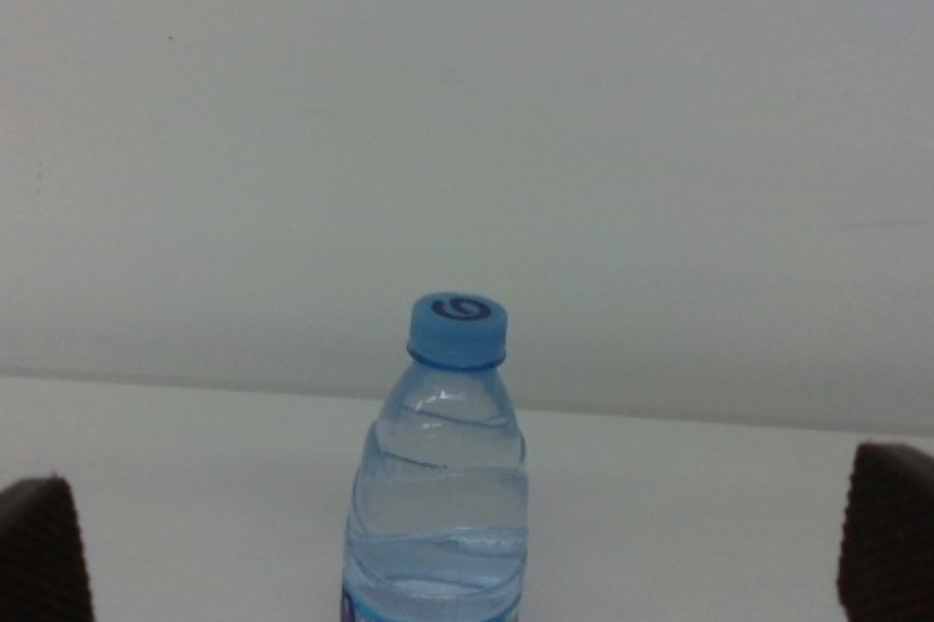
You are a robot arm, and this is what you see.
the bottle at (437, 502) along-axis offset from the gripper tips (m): 0.203
